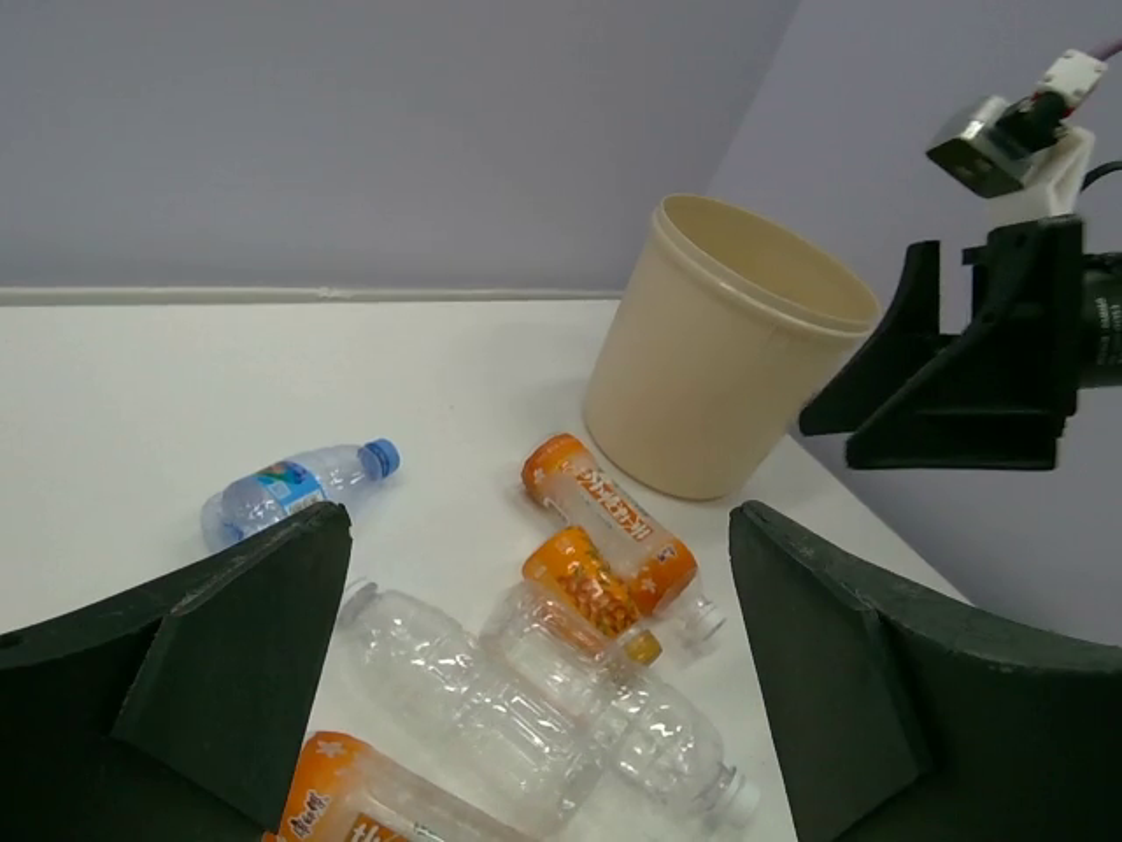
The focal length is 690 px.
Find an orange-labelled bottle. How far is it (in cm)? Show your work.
Pixel: (563, 478)
Endpoints: (535, 451), (714, 630)
Size in pixels = √((714 - 535)² + (630 - 451)²) = 253 px
Real size ≈ 21.4 cm
Depth = focal length · real size / size in pixels = 690 · 21.4 / 253 = 58.4 cm
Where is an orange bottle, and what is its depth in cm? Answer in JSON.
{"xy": [567, 562], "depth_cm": 51.2}
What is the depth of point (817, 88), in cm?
88.9
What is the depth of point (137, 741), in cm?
7.4
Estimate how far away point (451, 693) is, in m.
0.420
